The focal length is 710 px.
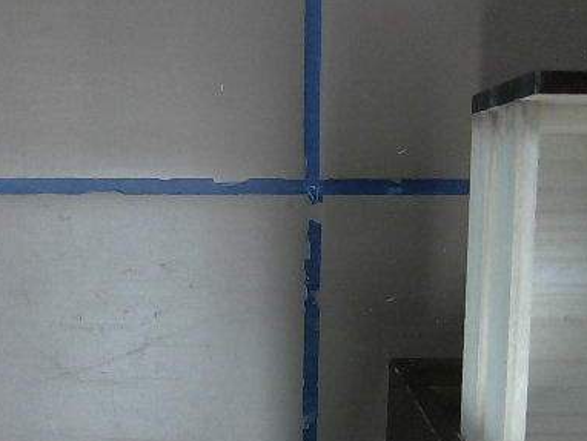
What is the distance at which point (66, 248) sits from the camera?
45.0 centimetres

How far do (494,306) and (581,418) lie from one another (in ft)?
0.285

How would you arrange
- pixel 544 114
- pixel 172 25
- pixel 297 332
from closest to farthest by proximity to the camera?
pixel 544 114 < pixel 172 25 < pixel 297 332

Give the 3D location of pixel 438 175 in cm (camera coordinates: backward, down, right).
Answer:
(-45.8, -2.8, 9.2)

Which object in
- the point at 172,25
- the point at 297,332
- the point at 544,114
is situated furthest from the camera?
the point at 297,332

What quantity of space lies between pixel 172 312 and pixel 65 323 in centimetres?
7.1

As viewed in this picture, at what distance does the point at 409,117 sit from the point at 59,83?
8.53 inches

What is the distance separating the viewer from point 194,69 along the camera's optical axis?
44.1 centimetres

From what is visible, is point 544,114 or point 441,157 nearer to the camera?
point 544,114

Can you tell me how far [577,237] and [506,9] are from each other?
0.169 m

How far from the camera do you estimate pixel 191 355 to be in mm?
464

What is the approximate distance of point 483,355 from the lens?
328 mm

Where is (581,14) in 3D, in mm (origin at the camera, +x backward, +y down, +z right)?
(-450, -125, 175)

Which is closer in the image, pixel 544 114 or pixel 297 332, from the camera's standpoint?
pixel 544 114

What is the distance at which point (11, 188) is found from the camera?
0.443 metres

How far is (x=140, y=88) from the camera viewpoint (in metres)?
0.441

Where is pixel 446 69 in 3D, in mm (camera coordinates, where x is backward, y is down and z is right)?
(-450, -92, 94)

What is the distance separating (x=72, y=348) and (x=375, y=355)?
0.656 ft

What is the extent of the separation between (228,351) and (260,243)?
7.5 centimetres

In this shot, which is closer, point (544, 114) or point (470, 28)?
point (544, 114)

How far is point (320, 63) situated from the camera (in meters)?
0.445

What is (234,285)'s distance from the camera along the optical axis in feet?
1.507

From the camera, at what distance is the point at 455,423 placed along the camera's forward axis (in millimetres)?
363
